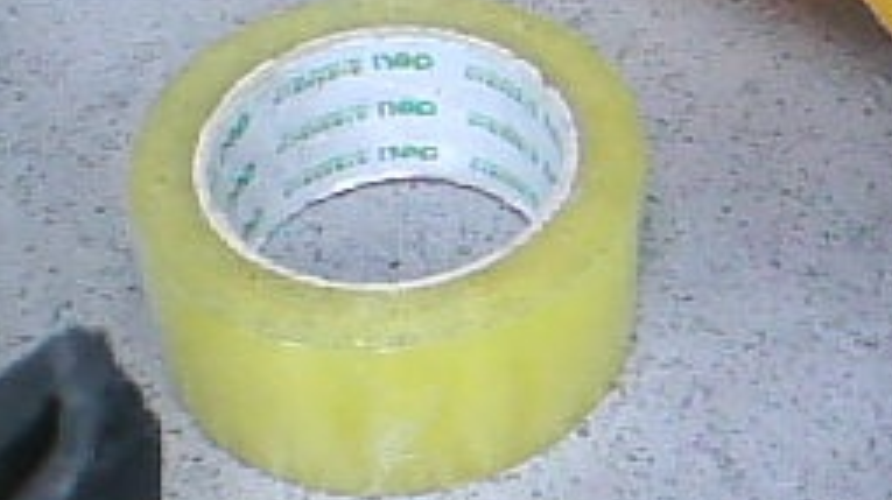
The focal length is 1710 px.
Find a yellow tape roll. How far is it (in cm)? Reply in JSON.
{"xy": [418, 386], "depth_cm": 33.9}
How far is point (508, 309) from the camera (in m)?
0.338
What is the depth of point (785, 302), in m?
0.402
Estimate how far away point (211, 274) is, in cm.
34.3
